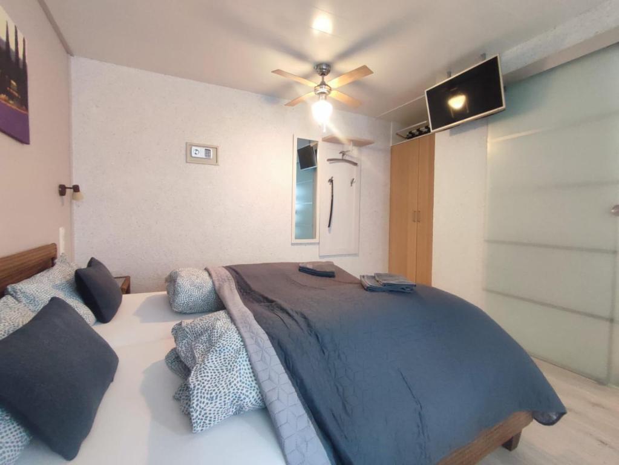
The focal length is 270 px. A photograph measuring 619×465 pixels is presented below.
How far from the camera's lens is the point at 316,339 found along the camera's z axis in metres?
1.00

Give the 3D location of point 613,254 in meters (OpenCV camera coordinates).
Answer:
(2.12, 0.15, 1.87)

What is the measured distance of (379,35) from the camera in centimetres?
208

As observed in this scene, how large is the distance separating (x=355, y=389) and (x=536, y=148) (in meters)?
2.55

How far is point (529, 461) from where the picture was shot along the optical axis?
1.28m

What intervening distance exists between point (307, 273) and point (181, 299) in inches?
33.8

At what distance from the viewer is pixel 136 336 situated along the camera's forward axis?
4.44 ft

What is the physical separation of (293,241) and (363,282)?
5.99 feet

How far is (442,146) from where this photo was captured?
3.03 meters

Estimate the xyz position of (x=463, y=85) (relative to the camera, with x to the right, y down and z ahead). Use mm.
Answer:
(1377, -1310, 2393)

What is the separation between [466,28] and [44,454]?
3.09 m

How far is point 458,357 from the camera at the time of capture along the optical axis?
108 centimetres

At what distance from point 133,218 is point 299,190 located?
182 cm

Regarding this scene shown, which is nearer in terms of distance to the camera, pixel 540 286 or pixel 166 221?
pixel 540 286

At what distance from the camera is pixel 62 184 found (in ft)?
6.93

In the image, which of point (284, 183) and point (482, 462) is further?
point (284, 183)

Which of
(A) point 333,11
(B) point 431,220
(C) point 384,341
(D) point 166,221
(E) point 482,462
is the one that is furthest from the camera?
(B) point 431,220

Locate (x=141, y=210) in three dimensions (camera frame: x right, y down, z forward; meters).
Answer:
(-1.64, -0.22, 2.62)

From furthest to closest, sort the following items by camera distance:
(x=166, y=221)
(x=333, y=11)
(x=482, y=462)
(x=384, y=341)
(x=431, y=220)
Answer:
(x=431, y=220)
(x=166, y=221)
(x=333, y=11)
(x=482, y=462)
(x=384, y=341)

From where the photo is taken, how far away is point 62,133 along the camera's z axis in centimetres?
212

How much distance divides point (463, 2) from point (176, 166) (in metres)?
2.69

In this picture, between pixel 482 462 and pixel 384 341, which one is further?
pixel 482 462

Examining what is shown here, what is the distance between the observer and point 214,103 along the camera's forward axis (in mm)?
2879
